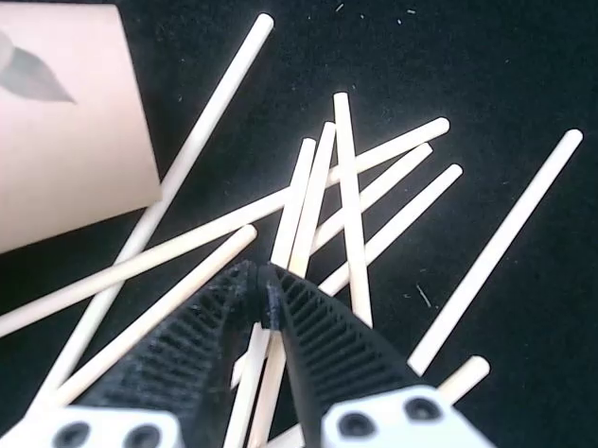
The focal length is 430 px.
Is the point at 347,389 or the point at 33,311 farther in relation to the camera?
the point at 33,311

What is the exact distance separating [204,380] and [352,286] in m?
0.07

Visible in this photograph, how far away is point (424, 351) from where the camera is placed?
0.14 m

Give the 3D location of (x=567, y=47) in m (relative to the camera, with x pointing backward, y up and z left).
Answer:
(-0.161, 0.068, -0.103)

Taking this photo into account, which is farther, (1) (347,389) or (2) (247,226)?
(2) (247,226)

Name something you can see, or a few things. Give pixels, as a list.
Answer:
- cup (62, 156)

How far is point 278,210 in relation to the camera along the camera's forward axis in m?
0.15

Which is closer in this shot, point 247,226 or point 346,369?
point 346,369

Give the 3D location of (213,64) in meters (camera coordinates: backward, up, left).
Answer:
(-0.152, 0.057, 0.030)

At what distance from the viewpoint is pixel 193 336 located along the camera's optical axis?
0.322ft

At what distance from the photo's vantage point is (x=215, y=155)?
0.15 metres

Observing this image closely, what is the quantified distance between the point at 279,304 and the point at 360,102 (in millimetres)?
81

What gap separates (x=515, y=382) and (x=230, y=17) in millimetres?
164

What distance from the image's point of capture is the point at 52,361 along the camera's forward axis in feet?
0.46

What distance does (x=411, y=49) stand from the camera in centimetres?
15.7

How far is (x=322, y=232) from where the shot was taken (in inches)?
5.67

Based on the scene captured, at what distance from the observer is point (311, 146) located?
0.15 metres

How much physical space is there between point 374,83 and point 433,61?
0.02 m
